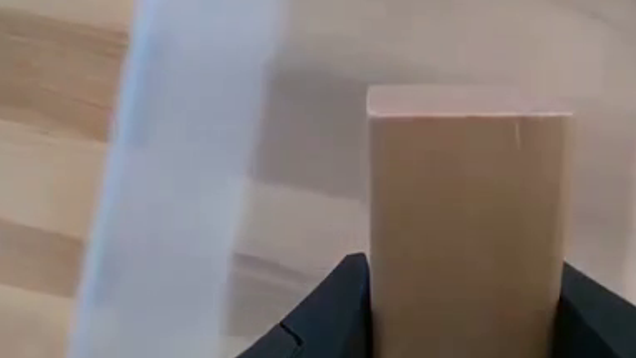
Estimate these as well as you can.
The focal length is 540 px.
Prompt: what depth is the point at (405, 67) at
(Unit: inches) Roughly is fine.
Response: 6 inches.

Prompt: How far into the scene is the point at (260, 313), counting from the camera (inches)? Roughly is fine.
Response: 6 inches.

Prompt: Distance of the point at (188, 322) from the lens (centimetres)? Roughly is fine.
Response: 16 centimetres.

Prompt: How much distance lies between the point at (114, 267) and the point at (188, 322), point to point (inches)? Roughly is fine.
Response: 1 inch.

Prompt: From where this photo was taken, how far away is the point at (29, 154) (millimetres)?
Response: 166 millimetres.

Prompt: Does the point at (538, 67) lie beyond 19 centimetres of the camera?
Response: No.

